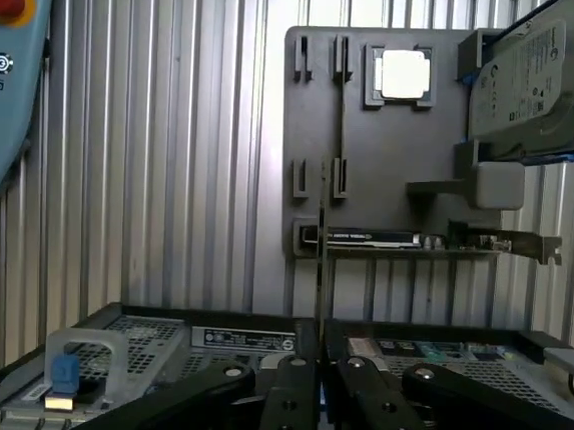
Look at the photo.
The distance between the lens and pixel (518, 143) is 29.0 cm.
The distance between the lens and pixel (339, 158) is 34.9 cm.
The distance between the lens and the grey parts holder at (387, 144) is 36.7 cm.
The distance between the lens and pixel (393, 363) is 31.4 cm.
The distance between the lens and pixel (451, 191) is 27.1 cm.
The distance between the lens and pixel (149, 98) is 37.1 cm.
